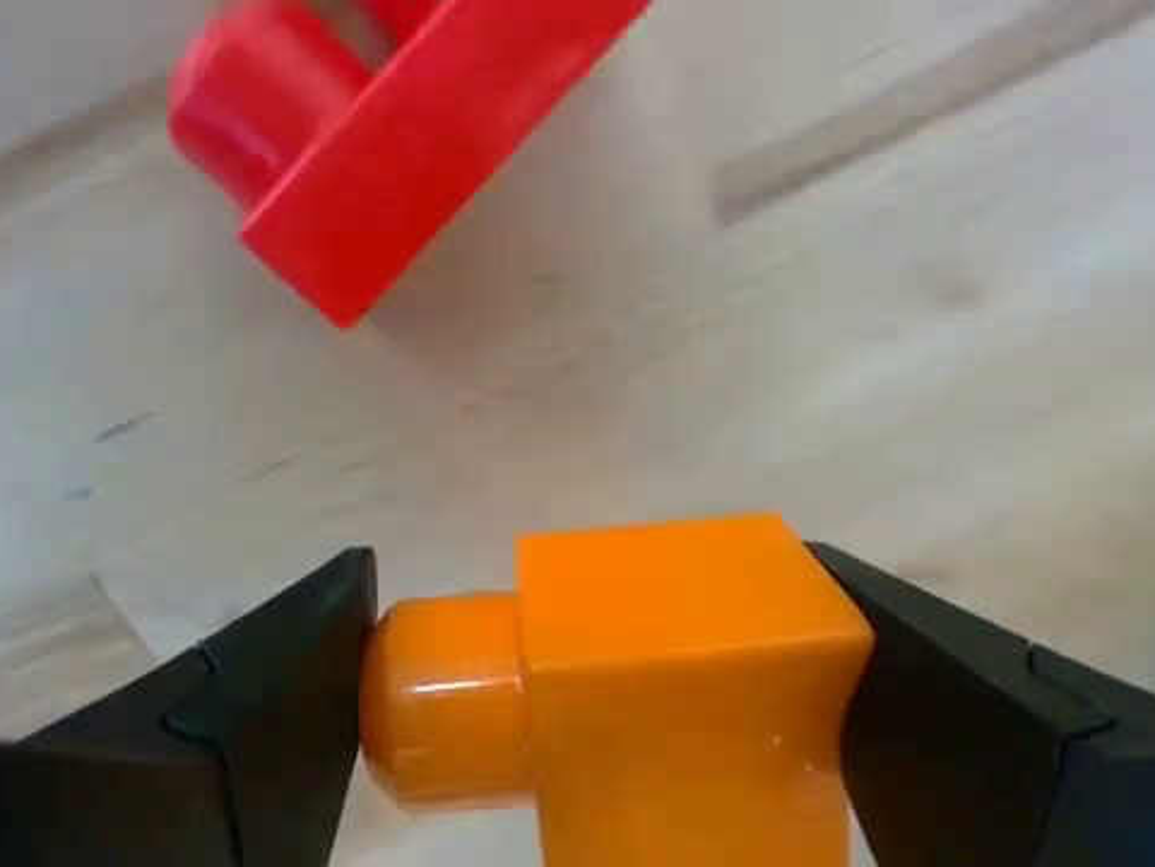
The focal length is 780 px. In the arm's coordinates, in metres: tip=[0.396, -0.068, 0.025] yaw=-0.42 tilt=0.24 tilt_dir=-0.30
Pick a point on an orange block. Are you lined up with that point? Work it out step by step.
Orange block: pixel (653, 656)
Going straight down, the gripper lands at: (591, 577)
Offset right in the image ~ -0.002 m
Offset up in the image ~ 0.005 m, ignoring height (the point only appears below the landing spot because of the viewpoint)
Image right, in the arm's axes = (cos(yaw), sin(yaw)) = (cos(-0.42), sin(-0.42)) = (0.913, -0.408)
Image up, in the arm's axes = (-sin(yaw), cos(yaw)) = (0.408, 0.913)
Move = offset right * image right + offset up * image up = -0.002 * (0.913, -0.408) + 0.005 * (0.408, 0.913) = (0.000, 0.005) m
New position = tip + move = (0.396, -0.068) + (0.000, 0.005) = (0.396, -0.063) m
Distance to move = sqrt(0.000**2 + 0.005**2) = 0.005 m
Lined up (within 0.02 m)? 0.005 < 0.02, so yes
